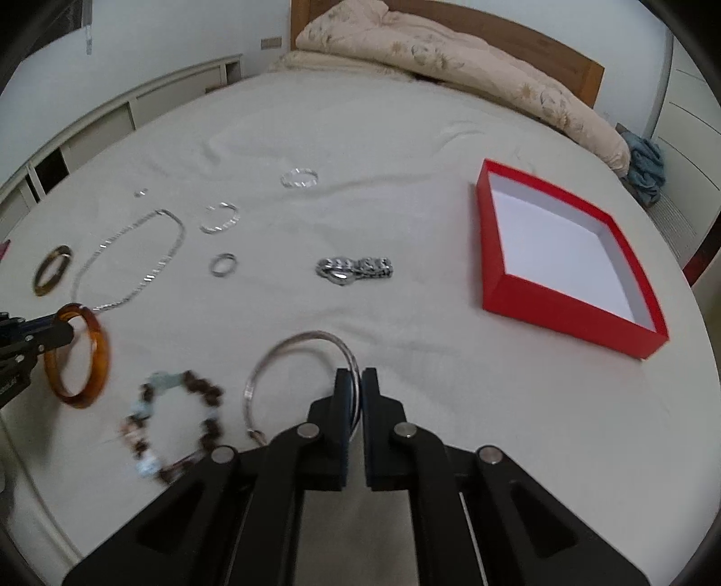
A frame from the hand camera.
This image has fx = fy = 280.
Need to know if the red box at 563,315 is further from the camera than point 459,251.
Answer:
no
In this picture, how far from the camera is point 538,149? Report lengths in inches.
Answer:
It's about 18.5 in away.
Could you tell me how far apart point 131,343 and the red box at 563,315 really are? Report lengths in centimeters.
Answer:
~29.5 cm
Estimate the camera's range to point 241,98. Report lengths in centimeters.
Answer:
Somewhere near 56.0 cm.
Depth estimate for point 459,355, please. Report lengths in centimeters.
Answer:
Approximately 15.4 cm.
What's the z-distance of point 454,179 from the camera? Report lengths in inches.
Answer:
11.3 in or so.
